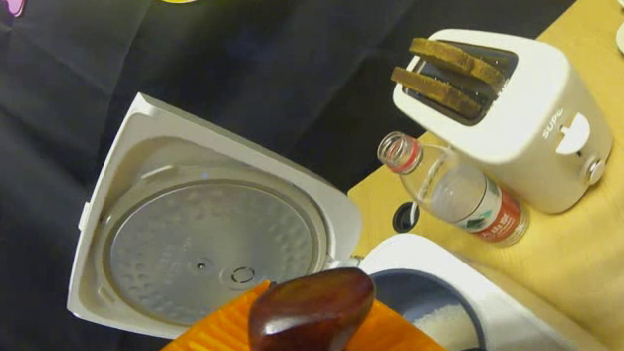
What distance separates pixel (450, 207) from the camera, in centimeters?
26.1
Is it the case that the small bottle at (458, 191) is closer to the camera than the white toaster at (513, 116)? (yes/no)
no
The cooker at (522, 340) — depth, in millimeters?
136
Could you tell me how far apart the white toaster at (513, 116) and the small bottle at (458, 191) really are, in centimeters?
8.4
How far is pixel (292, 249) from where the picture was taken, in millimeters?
270
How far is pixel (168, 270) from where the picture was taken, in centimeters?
22.9
